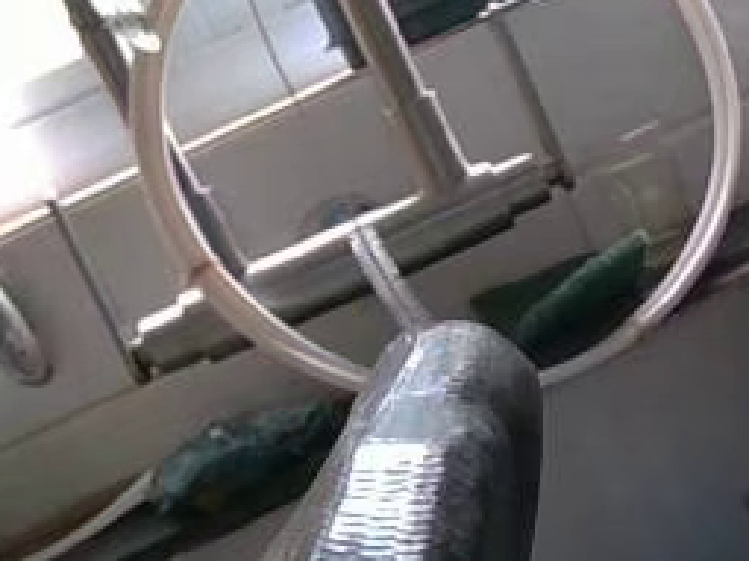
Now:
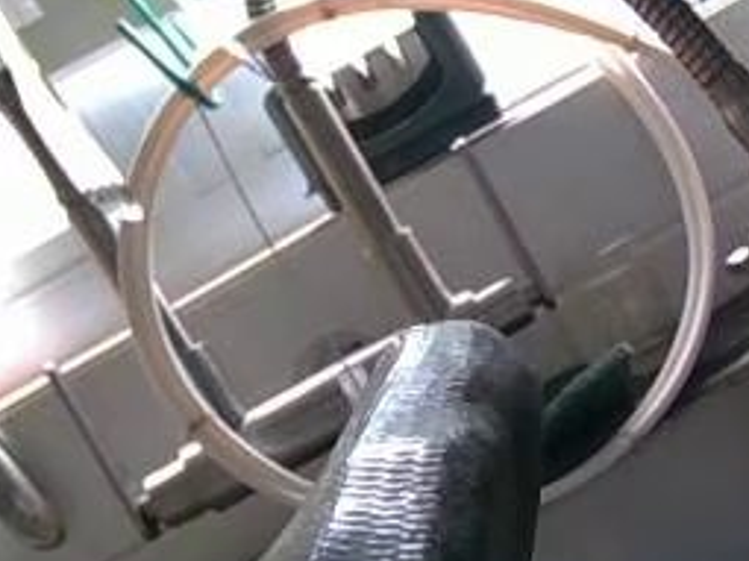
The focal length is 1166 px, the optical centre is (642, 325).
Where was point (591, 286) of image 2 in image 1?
[612, 171]
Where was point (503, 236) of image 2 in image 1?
[527, 110]
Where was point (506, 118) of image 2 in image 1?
out of view
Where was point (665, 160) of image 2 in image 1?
[698, 49]
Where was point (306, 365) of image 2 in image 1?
[316, 222]
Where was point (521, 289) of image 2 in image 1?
[540, 166]
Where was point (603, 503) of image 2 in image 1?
[603, 391]
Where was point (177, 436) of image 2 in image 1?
[178, 280]
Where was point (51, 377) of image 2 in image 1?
[52, 208]
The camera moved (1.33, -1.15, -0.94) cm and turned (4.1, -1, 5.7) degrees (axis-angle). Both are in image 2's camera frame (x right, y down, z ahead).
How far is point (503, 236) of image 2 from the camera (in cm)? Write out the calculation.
Same point in image 1: (527, 110)
Lens distortion: small
Without the rotation = (527, 110) rotated by (-4.1, 1, -5.7) degrees = (532, 207)
Shift in x = 532 - 503 = 29 px
Pixels from centre = 532 - 642 = -110 px
Depth = (focal length * move right - pixels from centre * move ahead) / shift = (1166 * 1.33 - (-110) * (-0.94)) / 29 = (1550.78 - 103.4) / 29 = 1447.38 / 29 = 49.9 cm
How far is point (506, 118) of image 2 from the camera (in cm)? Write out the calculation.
Same point in image 1: out of view, so can't triangulate
Depth ~ 52.2 cm
